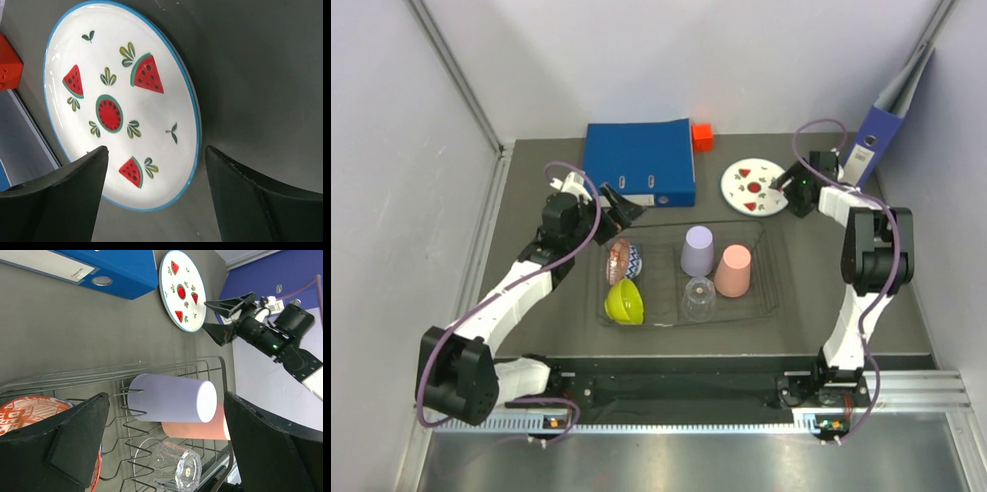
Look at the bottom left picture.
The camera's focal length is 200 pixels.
Along the approach axis only, how far from the fingertips to the cups @ (x=172, y=399)? In millimeters, please. A rough figure will do.
Answer:
70
what sideways move puts the gripper in line with the cups @ (x=172, y=399)? In millimeters, please. A rough figure will do.
Answer:
9 to the right
